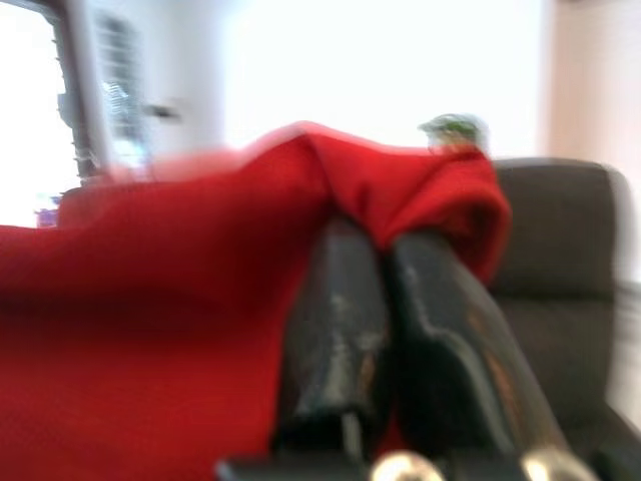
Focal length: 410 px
Question: Pixel (241,180) closer than pixel (584,219)? Yes or no?
Answer: yes

Question: How far away from the viewer does pixel (369,246) sit? [cm]
Answer: 6.6 centimetres

Question: what depth is pixel (378,219) at
[cm]
Answer: 7.1 centimetres

Question: What depth would a depth sensor at the camera report for pixel (178,184)? [cm]
Answer: 8.2 centimetres

